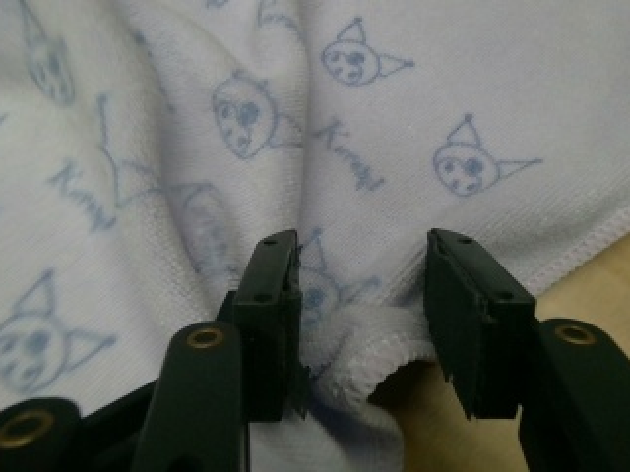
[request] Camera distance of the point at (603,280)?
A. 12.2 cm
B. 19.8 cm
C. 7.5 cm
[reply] A. 12.2 cm
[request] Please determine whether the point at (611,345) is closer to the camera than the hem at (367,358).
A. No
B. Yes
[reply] B. Yes
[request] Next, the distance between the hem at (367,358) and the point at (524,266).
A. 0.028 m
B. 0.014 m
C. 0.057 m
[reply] C. 0.057 m
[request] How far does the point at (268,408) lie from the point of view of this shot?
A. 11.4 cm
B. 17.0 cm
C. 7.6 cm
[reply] C. 7.6 cm
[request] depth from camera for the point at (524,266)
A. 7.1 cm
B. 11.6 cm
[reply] B. 11.6 cm
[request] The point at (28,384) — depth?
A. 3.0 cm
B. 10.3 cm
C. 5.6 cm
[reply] B. 10.3 cm
